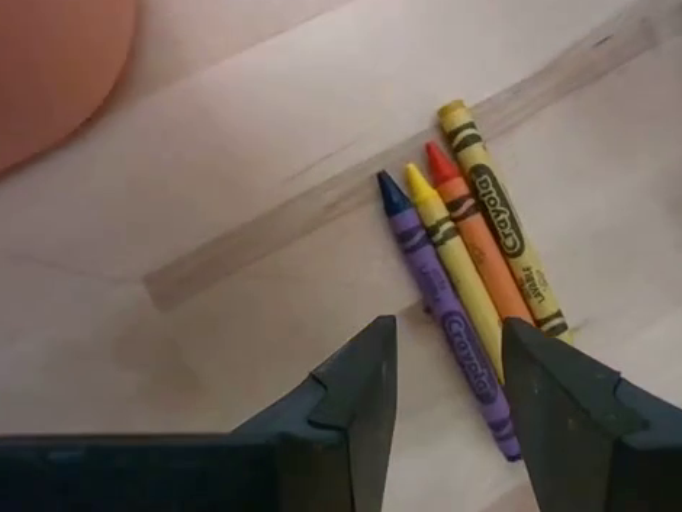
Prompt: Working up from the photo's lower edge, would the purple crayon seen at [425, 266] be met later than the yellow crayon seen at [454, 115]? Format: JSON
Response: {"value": "no"}

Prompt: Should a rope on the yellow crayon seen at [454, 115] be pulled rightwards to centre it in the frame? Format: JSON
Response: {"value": "no"}

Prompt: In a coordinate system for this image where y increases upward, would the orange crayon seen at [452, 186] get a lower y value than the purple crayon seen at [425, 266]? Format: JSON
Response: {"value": "no"}

